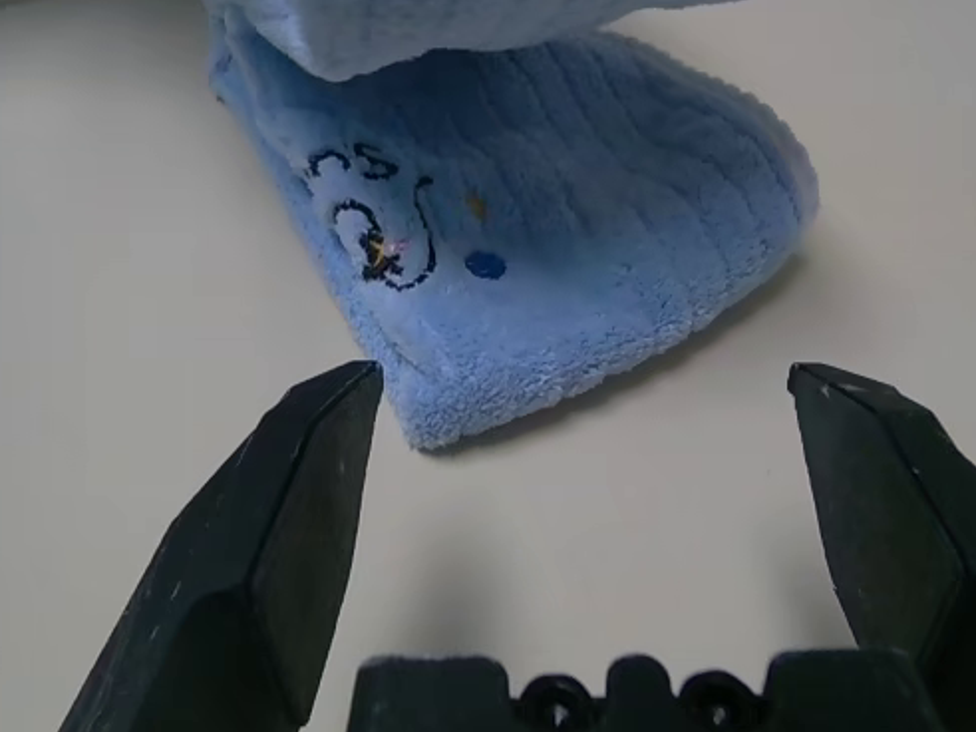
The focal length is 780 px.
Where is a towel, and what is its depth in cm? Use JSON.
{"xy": [521, 221], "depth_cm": 19.4}
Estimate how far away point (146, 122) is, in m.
0.236
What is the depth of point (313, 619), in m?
0.092
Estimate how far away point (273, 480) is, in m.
0.089
